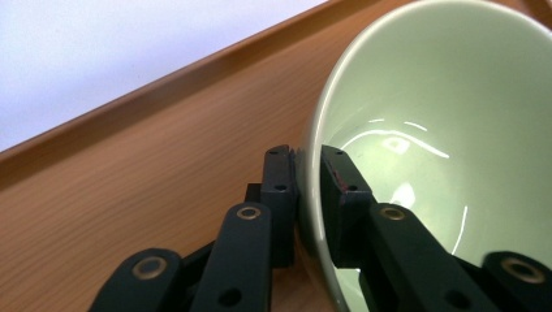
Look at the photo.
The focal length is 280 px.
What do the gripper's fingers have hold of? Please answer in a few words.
The rim of a pale green bowl

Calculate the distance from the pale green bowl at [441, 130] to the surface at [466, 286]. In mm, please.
About 93 mm apart.

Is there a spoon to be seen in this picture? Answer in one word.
No

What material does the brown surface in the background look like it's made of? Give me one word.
Wood

